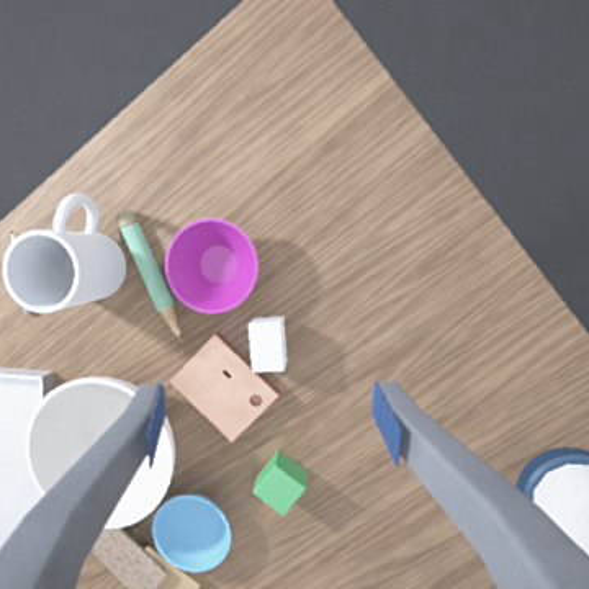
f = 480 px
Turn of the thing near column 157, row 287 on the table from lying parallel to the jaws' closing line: 66 deg
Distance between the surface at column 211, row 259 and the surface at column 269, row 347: 0.108 m
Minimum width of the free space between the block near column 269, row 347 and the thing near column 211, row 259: 0.020 m
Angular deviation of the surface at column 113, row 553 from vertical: 79 deg
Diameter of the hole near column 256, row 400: 0.013 m
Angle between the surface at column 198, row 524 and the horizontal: 0 deg
